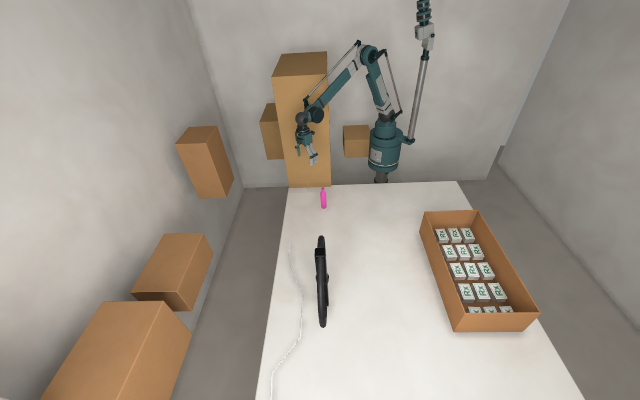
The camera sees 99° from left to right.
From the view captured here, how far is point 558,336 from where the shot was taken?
2099 millimetres

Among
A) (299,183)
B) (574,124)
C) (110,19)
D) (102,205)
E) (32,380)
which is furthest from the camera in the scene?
(574,124)

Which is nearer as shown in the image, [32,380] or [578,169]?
[32,380]

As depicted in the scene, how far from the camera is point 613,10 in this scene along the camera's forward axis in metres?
2.210

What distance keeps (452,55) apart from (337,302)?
249.5 centimetres

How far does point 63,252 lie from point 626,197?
3.695 m

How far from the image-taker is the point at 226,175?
2248 mm

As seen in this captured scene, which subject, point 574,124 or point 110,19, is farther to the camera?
point 574,124

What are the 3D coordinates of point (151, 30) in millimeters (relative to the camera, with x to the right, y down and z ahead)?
(-1150, -1157, 1860)

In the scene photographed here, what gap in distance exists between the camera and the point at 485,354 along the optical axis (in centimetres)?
137.2

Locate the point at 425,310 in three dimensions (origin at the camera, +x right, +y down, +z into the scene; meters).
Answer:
(0.603, 0.631, 1.557)

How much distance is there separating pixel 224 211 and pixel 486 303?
252.2 cm

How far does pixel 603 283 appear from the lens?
2.364m

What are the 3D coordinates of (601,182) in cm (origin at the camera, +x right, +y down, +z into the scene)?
(243.0, -15.1, 235.3)

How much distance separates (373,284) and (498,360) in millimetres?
705

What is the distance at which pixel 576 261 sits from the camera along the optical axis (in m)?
2.580

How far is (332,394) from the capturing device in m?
1.282

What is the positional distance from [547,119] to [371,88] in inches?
87.45

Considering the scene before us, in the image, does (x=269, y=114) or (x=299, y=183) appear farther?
(x=269, y=114)

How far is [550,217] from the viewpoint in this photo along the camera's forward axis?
9.572 feet

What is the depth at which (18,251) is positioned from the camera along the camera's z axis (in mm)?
1036

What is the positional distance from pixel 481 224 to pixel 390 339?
96.5cm

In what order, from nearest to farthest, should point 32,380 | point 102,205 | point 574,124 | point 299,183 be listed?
point 32,380 < point 102,205 < point 299,183 < point 574,124
